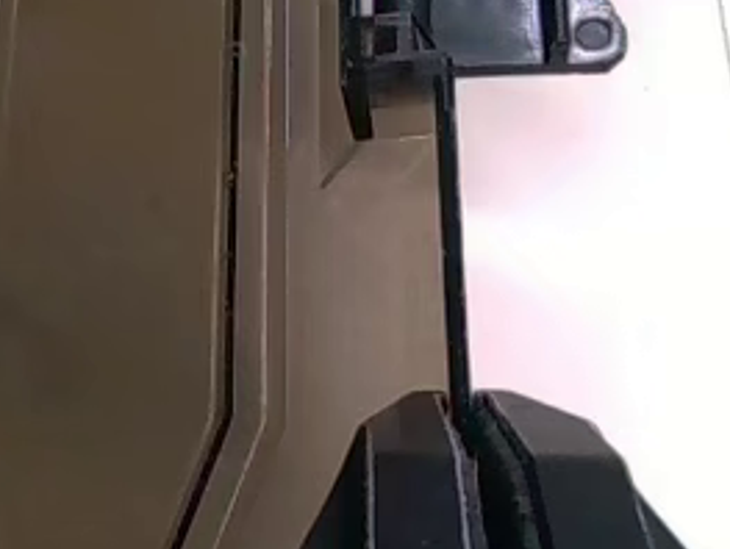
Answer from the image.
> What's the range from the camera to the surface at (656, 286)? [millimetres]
287 millimetres
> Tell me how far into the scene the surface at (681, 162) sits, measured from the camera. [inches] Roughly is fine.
12 inches
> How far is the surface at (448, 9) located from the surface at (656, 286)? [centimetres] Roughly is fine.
17 centimetres
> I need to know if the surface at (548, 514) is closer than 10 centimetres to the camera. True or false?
true
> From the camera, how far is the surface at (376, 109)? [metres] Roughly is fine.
0.13 metres
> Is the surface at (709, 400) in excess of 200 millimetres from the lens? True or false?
true
